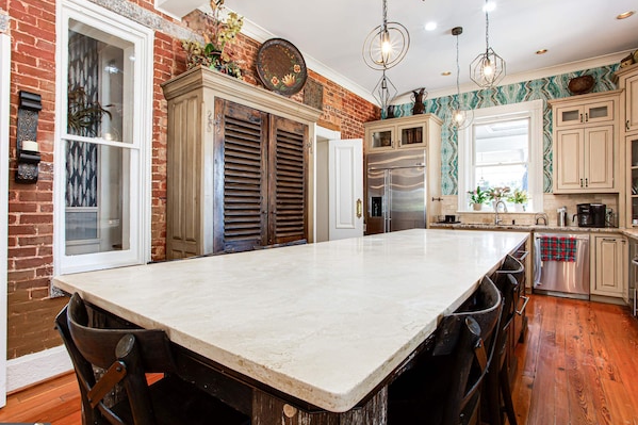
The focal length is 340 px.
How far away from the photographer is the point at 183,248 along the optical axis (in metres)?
2.72

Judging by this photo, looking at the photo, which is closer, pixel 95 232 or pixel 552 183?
pixel 95 232

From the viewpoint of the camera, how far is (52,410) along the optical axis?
188 cm

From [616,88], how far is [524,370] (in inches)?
158

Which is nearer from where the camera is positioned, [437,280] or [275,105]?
[437,280]

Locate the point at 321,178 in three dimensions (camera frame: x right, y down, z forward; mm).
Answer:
(35, -513, 5099)

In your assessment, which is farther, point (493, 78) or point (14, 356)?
point (493, 78)

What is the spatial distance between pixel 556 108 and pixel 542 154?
65cm

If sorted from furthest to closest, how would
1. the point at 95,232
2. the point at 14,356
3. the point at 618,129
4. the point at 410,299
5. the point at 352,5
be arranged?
1. the point at 618,129
2. the point at 352,5
3. the point at 95,232
4. the point at 14,356
5. the point at 410,299

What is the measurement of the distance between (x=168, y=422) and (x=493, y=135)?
5.61 meters

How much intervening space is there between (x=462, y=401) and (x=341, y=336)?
0.39 meters

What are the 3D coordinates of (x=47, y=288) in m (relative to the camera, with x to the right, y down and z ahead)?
(-1.78, 0.50, 2.23)

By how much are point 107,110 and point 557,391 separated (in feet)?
12.2

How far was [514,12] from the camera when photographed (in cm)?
328

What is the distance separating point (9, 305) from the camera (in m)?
2.07

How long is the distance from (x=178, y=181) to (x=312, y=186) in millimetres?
1414

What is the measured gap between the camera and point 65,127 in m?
2.33

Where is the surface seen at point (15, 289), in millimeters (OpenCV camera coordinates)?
(-1867, 473, 2093)

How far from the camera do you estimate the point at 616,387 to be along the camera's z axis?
6.78 feet

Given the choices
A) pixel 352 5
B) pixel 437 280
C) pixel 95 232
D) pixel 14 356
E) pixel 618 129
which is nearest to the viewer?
pixel 437 280

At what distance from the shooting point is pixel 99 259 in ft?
8.26

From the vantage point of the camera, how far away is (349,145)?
4752 mm

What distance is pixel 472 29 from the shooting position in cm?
361
